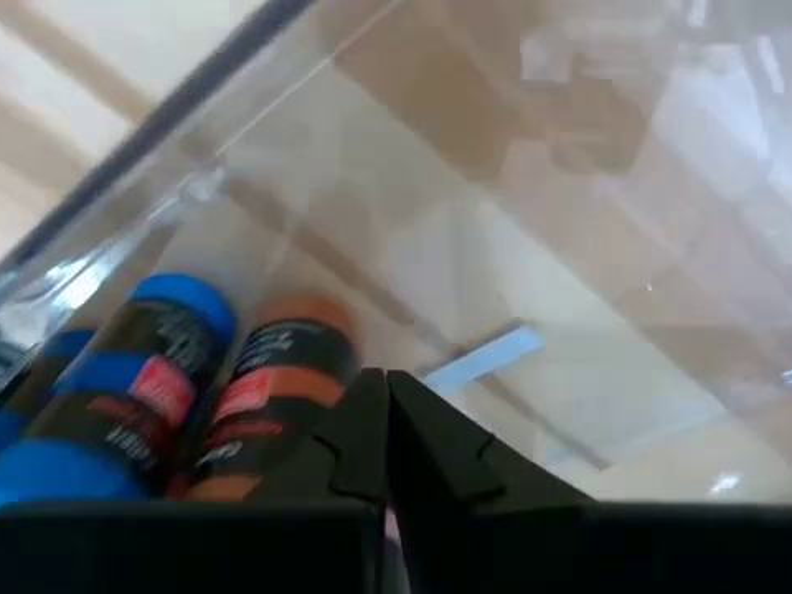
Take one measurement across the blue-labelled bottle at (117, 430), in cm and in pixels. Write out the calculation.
Actual size ≈ 3.3 cm
Edge pixels: (58, 383), (171, 474)
Apparent size = √((171 - 58)² + (474 - 383)²) = 145 px
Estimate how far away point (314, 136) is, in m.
0.129
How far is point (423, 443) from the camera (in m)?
0.075
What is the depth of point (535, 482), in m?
0.063
